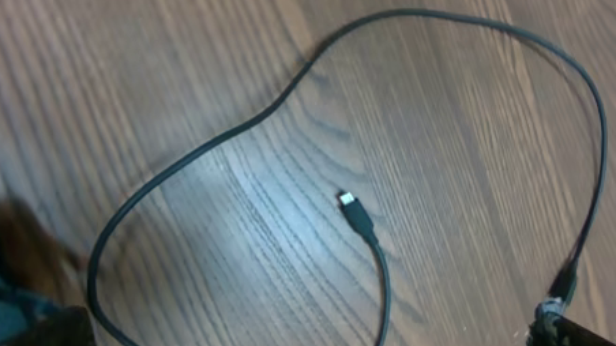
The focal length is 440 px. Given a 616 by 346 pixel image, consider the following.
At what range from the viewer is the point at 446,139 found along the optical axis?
315mm

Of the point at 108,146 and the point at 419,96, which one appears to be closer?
the point at 108,146

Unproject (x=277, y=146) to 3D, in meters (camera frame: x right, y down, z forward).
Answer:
(-0.019, -0.016, 0.274)

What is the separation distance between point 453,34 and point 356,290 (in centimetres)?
19.3

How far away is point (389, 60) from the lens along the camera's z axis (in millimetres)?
299

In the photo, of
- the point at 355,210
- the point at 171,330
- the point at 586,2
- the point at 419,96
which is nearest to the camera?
the point at 171,330

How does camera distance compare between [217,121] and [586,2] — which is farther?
[586,2]

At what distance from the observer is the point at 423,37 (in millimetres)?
308

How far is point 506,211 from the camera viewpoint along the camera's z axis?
33.5 centimetres

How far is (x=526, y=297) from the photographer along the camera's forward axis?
13.49 inches

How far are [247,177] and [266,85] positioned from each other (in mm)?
58

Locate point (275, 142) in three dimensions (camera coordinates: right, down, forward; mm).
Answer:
(-20, -19, 273)

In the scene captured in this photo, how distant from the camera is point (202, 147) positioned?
0.794 feet

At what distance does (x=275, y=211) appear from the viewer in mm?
274

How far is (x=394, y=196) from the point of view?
0.990ft

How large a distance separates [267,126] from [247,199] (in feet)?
0.15

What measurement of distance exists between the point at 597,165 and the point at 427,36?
19.4cm

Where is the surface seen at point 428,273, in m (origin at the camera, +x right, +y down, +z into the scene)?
(0.086, 0.071, 0.312)

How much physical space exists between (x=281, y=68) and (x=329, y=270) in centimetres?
13.1

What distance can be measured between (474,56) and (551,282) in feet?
0.63

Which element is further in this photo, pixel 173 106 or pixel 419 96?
pixel 419 96

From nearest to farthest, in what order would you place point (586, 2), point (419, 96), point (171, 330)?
point (171, 330), point (419, 96), point (586, 2)

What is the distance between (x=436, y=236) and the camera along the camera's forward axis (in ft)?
1.03
